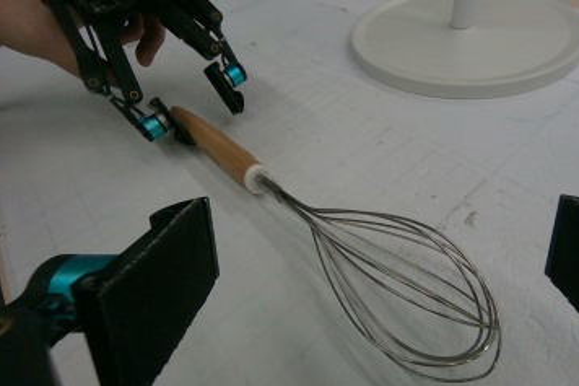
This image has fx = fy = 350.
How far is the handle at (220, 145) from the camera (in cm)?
24.2
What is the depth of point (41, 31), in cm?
23.1
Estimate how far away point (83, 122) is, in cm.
31.0
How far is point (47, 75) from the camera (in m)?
0.389
